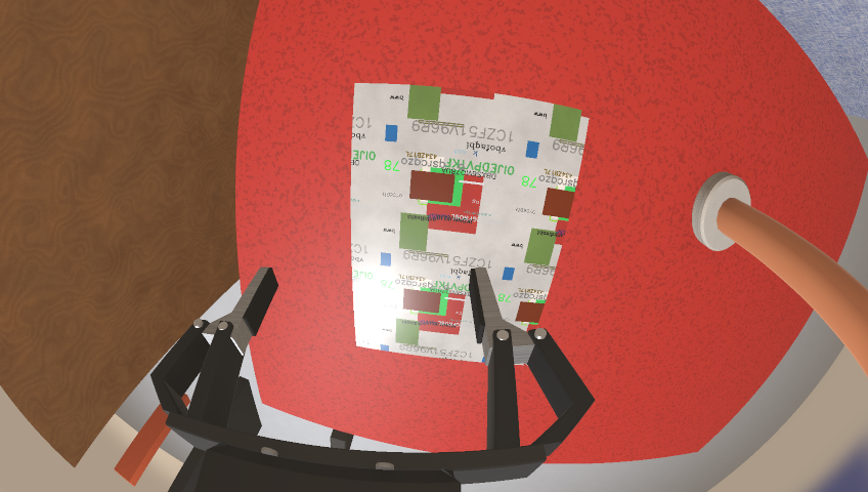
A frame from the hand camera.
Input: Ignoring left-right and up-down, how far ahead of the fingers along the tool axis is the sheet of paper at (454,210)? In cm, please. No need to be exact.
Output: 14
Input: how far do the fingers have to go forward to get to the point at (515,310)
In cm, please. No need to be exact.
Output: 11
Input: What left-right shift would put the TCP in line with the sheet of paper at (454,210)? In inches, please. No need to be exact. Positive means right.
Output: +2
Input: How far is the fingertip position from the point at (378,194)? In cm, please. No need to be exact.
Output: 15
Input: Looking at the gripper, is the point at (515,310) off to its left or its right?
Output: right
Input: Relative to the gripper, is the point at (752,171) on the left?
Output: No.
